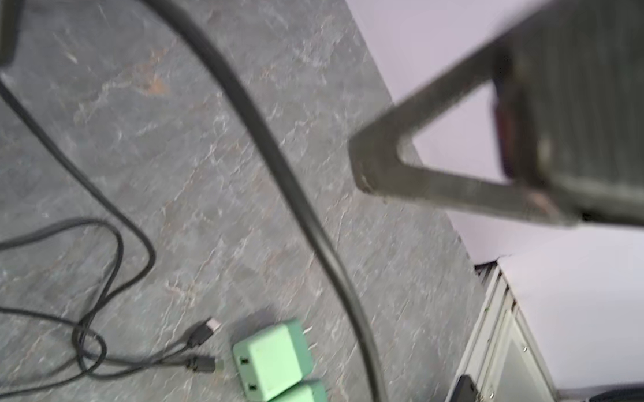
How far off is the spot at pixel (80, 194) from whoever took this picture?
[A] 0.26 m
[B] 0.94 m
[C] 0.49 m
[A]
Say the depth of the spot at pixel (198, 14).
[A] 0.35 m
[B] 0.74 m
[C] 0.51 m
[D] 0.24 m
[A]
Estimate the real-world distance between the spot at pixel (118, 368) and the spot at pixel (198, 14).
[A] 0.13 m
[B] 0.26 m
[B]
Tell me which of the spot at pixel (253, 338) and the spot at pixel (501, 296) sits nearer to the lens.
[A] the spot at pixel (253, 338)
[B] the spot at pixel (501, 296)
[A]
